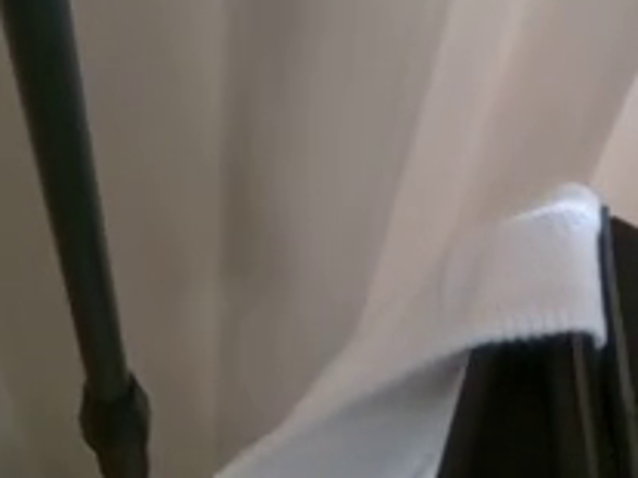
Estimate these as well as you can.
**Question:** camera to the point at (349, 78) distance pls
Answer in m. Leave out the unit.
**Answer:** 0.655

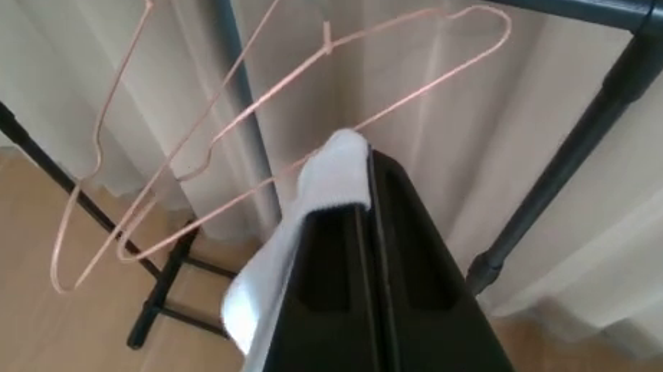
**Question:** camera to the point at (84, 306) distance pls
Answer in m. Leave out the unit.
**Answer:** 1.375

